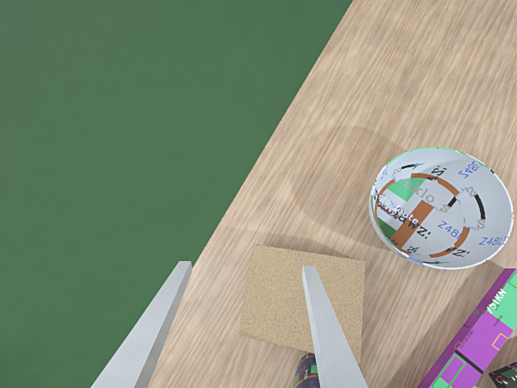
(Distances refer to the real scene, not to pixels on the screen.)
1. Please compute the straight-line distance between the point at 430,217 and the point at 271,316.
23.5 cm
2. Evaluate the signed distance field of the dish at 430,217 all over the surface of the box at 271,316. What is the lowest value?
3.0 cm
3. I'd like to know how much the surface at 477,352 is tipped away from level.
0°
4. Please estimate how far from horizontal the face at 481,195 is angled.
72°
